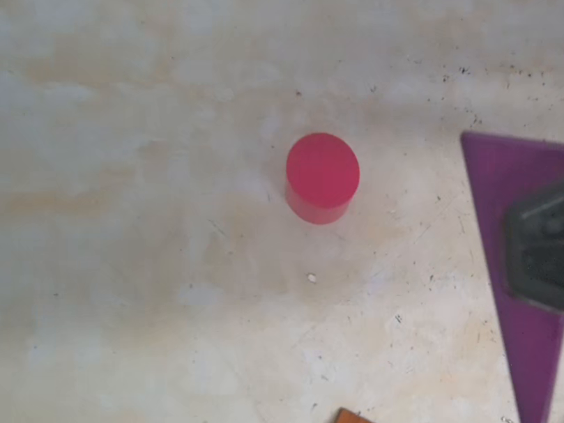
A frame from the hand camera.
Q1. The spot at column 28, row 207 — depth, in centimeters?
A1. 23

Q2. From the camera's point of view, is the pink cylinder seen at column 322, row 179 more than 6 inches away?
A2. Yes

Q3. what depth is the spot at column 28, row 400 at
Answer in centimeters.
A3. 21

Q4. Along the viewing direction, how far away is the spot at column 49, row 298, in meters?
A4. 0.22

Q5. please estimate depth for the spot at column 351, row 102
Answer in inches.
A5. 10

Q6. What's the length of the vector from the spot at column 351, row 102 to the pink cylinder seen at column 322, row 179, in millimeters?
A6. 57

